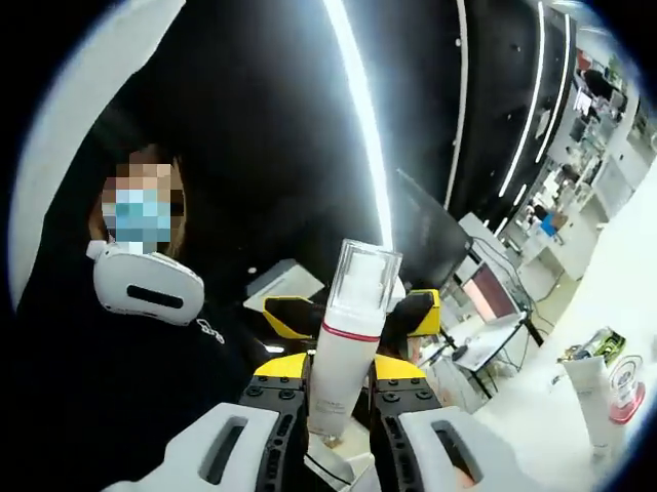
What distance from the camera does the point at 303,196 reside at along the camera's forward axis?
240.0cm

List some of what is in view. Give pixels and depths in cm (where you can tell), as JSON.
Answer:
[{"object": "red-rimmed jar", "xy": [623, 390]}, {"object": "green box", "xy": [601, 343]}, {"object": "white tube", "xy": [590, 405]}, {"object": "white pump bottle", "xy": [349, 349], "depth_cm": 9.3}]

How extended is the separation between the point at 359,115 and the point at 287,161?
859mm

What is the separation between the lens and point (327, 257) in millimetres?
3364

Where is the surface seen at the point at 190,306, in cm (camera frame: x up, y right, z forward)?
(-6.9, -20.5, 23.5)

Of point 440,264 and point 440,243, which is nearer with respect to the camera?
point 440,243

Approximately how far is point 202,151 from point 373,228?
256.8 cm

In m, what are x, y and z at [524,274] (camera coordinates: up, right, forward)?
(-0.306, 3.012, 2.644)

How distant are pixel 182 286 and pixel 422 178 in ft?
11.649

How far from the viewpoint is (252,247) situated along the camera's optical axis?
2.538 metres

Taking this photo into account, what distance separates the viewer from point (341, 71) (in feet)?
4.718

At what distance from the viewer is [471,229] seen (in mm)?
4196

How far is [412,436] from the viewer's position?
0.143 ft

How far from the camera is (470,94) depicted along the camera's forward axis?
203.0 centimetres

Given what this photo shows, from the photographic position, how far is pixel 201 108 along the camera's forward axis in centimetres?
120.7

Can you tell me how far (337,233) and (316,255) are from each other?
0.471m

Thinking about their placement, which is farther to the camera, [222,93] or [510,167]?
[510,167]

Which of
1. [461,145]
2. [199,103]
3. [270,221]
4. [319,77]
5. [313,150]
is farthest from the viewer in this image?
[461,145]
